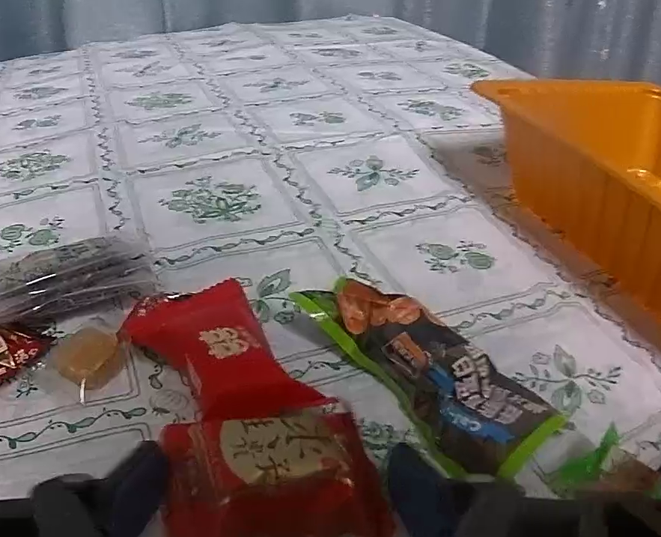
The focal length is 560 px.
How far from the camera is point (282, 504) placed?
13.4cm

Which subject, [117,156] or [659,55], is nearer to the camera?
[117,156]

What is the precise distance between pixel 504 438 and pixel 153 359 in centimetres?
13.1

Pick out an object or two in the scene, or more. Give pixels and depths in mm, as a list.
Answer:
- larger red packet (228, 353): 177 mm
- gold label (284, 465): 140 mm
- amber candy (90, 356): 192 mm

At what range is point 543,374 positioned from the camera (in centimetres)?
21.3

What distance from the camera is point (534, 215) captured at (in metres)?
0.317

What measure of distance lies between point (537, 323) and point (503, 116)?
122mm

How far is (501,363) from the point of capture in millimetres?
217

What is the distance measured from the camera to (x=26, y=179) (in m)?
0.312

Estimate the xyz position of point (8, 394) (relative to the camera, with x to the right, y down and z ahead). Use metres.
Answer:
(-0.120, 0.046, 0.182)

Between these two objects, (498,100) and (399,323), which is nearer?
(399,323)

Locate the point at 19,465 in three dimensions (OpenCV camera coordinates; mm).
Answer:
(-104, 65, 159)

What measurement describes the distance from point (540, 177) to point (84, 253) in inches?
9.23

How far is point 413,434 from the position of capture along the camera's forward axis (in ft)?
0.615

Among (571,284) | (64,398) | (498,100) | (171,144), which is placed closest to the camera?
(64,398)

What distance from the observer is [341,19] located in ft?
2.335

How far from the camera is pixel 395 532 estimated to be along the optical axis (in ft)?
0.498

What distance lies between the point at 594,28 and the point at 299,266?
112.6cm
